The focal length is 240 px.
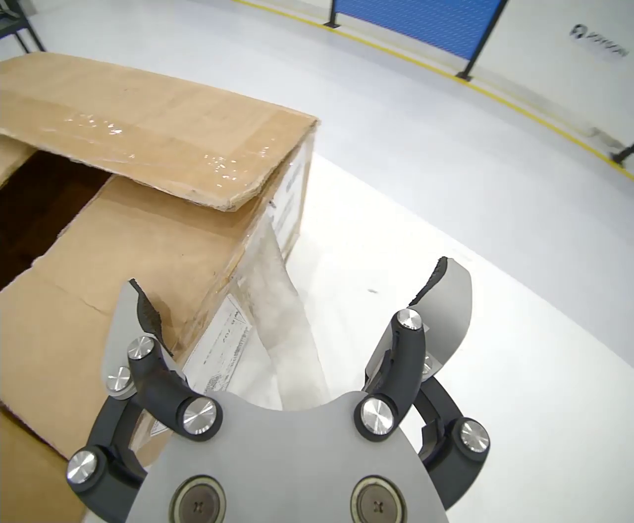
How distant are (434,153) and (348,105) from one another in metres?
0.677

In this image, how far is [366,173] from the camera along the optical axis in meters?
1.327

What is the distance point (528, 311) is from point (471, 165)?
154.0cm

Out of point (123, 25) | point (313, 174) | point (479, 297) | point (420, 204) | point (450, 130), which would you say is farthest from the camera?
point (123, 25)

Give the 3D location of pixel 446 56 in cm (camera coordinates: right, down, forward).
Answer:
(135.5, -184.5, 201.4)

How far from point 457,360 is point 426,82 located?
2.427 meters

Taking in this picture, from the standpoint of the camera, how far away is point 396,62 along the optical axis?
2.010 meters

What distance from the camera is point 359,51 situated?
2.062 metres

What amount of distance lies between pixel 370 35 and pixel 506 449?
10.528 ft

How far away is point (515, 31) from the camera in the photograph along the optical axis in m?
1.588

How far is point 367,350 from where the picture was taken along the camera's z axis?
0.257 meters

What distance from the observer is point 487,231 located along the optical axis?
3.926 feet

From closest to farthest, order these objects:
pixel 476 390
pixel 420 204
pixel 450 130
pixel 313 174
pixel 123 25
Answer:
1. pixel 476 390
2. pixel 313 174
3. pixel 420 204
4. pixel 450 130
5. pixel 123 25

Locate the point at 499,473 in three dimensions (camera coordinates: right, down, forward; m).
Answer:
(0.198, 0.214, 0.207)

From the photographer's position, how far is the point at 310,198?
1.145ft

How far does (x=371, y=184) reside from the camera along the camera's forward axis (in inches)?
50.75

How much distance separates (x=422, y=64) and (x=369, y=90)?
83.8cm

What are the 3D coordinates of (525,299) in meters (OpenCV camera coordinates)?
(0.303, 0.058, 0.296)

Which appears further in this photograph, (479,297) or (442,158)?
(442,158)

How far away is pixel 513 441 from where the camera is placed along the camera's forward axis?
22.0 centimetres

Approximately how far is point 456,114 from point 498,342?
208.0cm

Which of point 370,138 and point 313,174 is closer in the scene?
point 313,174

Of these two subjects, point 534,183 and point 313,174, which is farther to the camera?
point 534,183
